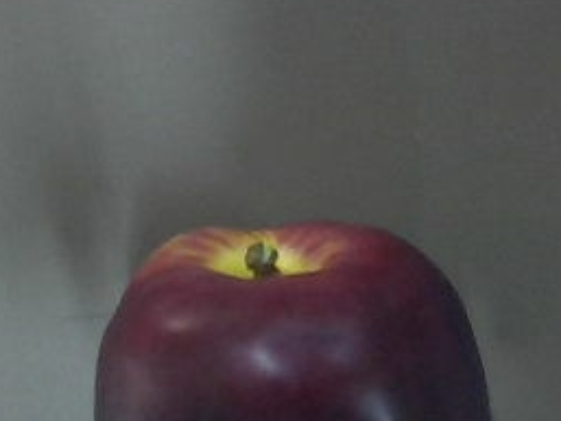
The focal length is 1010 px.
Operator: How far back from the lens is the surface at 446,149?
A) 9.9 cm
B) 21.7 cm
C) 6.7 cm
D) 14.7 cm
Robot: B)
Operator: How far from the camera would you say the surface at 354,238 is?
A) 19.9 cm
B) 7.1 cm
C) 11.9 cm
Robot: A)
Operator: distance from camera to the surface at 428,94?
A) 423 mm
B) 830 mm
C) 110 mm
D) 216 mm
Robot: D)
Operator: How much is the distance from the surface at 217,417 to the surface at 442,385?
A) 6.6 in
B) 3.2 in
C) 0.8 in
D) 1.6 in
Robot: D)
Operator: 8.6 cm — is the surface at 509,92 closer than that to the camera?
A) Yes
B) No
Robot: B)
